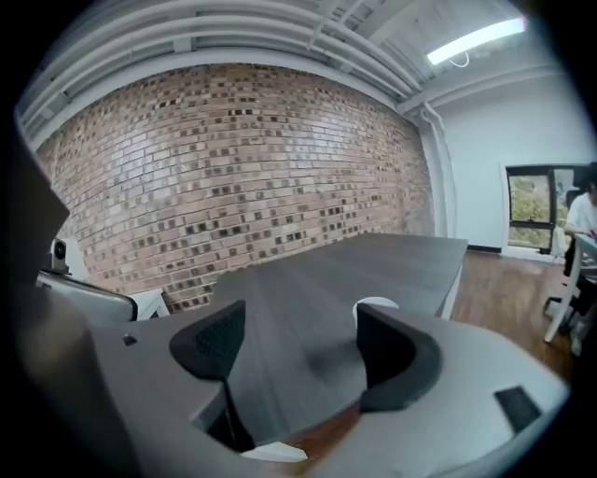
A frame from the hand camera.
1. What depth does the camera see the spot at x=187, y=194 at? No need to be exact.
Somewhere near 0.65 meters.
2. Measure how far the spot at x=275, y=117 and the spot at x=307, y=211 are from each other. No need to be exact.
Looks like 0.73 meters.
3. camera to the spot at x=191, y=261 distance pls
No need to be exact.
I'd say 0.69 meters.
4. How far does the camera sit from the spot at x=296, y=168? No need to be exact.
0.91 meters or so.
